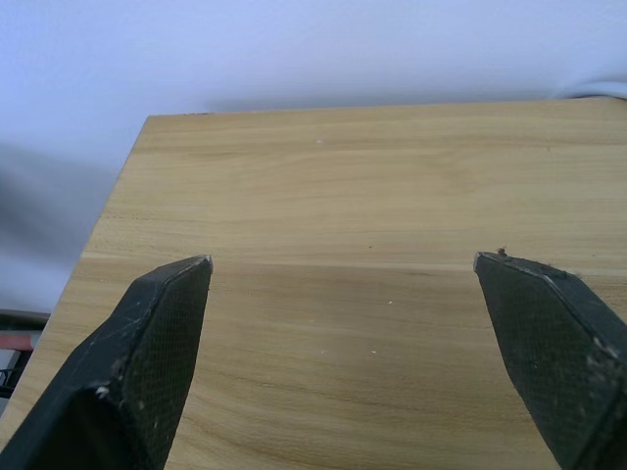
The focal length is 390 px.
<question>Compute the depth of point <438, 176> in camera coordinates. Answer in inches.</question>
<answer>8.6</answer>
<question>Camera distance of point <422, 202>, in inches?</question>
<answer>8.2</answer>
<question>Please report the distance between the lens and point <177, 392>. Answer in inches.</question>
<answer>2.9</answer>
